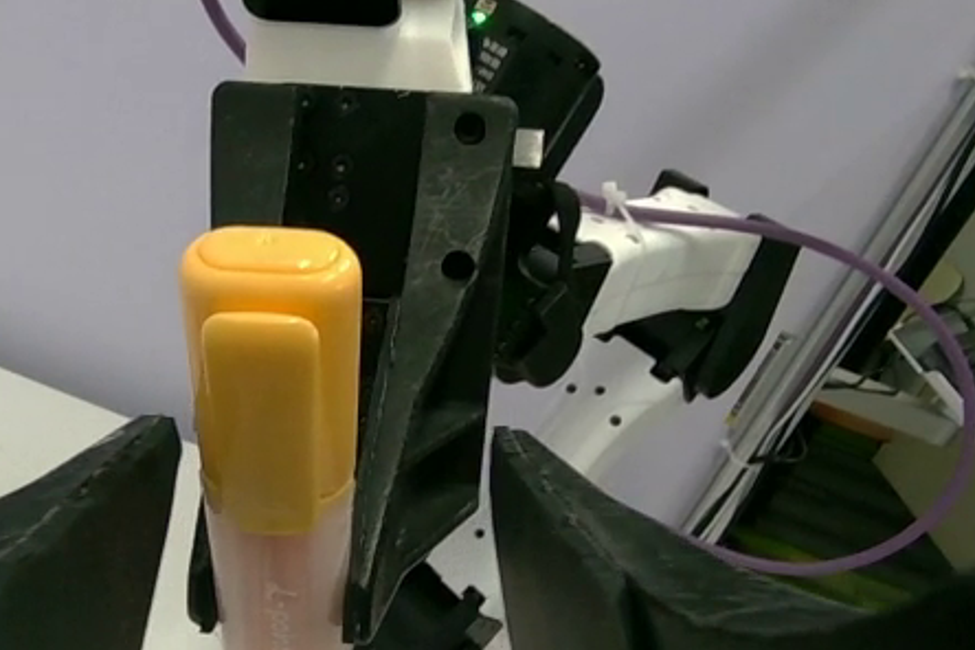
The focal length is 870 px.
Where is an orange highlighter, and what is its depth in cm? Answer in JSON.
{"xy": [271, 295], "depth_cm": 10.8}
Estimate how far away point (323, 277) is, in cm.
10.9
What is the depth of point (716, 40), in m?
0.655
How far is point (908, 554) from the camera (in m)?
3.083
